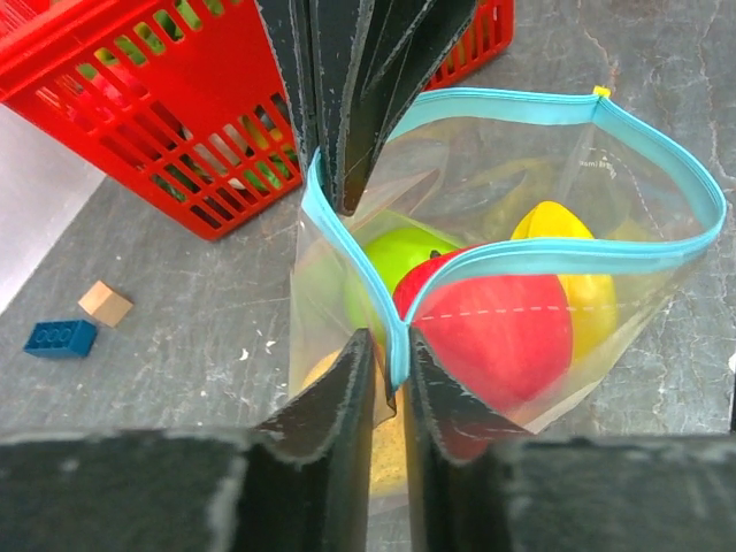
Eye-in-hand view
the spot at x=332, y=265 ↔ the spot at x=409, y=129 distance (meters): 0.096
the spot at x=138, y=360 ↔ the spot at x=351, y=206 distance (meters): 0.386
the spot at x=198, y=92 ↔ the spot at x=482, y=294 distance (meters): 0.322
